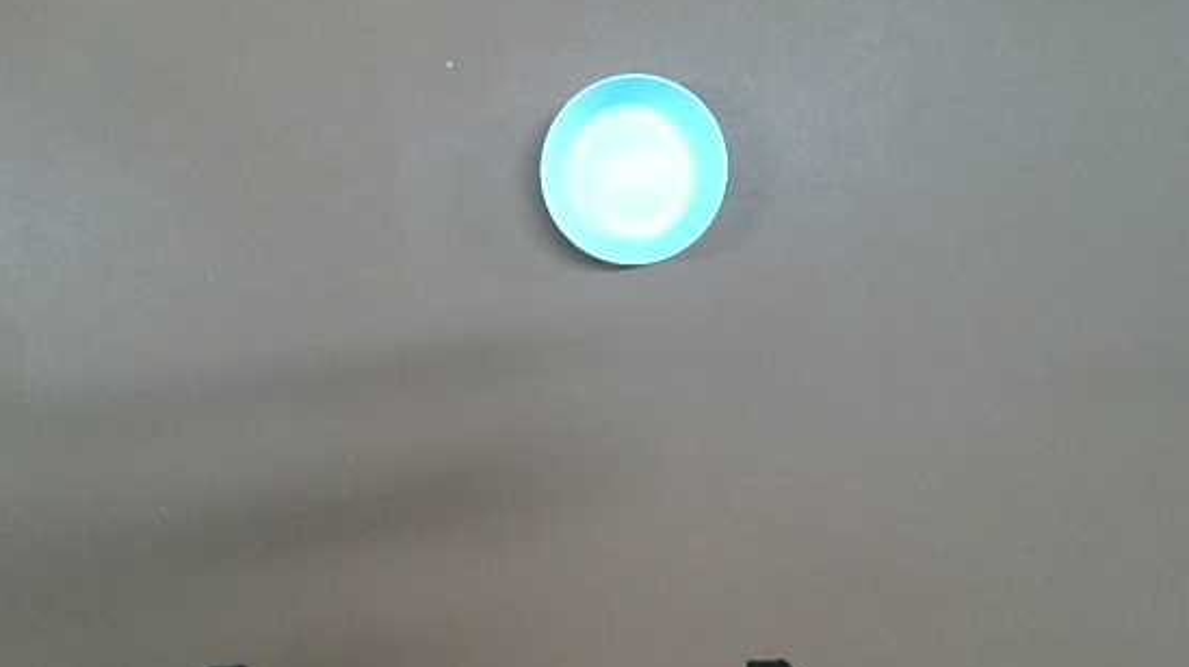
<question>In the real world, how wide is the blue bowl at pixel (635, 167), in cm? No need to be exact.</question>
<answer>13 cm</answer>
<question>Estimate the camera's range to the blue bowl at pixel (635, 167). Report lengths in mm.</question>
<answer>574 mm</answer>
